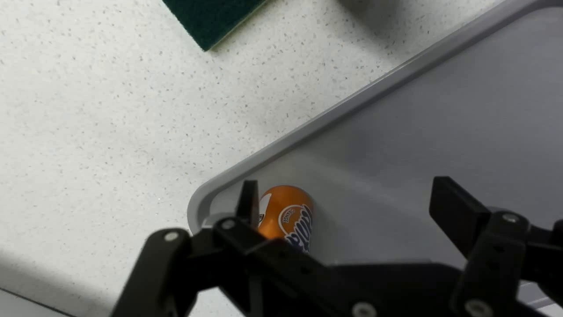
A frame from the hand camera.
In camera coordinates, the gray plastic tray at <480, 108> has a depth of 273 mm.
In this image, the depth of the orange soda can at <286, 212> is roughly 283 mm.
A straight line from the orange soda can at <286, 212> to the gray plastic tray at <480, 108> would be 189 mm long.
